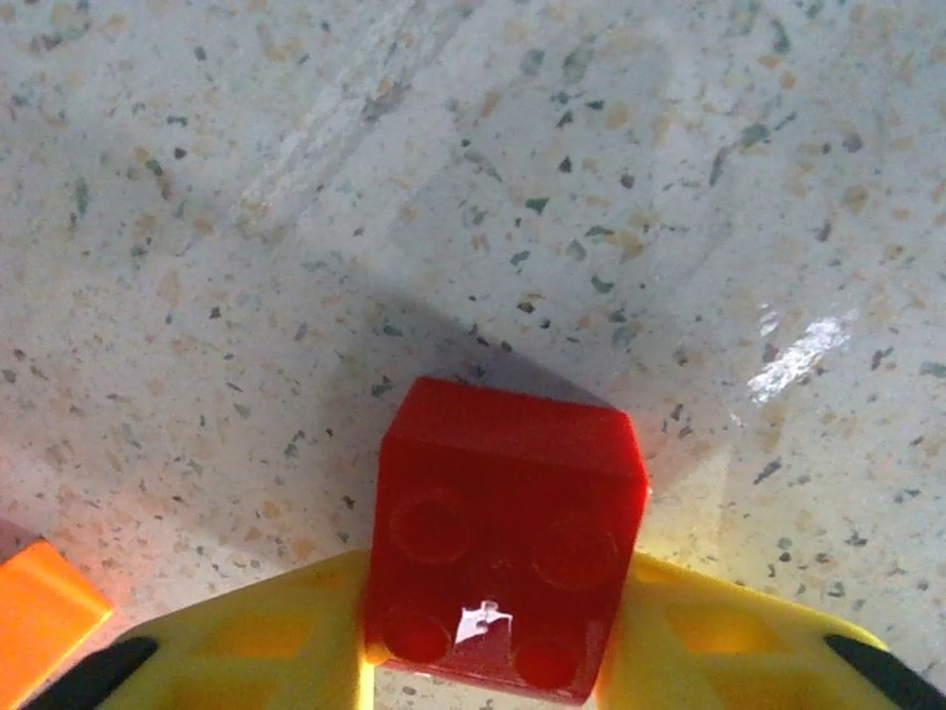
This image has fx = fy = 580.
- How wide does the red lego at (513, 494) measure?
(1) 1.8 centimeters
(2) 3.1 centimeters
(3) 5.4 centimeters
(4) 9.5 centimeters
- 2
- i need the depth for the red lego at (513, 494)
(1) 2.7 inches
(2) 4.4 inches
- 1
